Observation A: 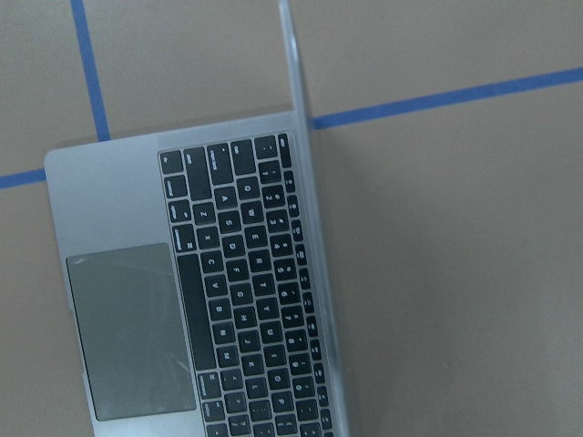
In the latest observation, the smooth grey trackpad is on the left.
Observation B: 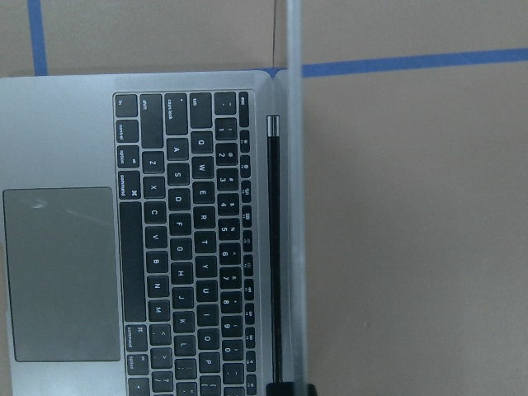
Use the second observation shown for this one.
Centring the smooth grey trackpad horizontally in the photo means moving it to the right.
